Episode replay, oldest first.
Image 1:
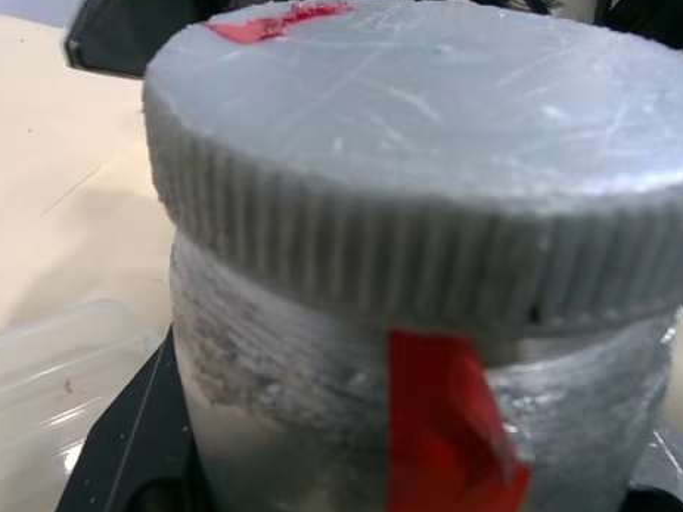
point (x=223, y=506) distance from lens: 2.4 inches
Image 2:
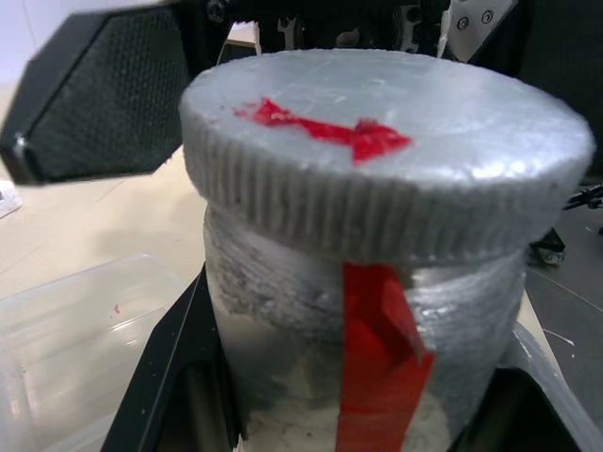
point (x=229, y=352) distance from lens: 2.4 inches
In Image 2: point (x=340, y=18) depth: 3.9 inches
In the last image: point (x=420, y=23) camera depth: 3.7 inches
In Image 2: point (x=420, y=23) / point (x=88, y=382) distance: 9.5 inches
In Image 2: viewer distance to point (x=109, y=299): 10.4 inches
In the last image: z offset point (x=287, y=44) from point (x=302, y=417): 1.7 inches
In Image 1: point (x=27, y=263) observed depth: 13.0 inches
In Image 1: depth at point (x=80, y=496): 2.3 inches
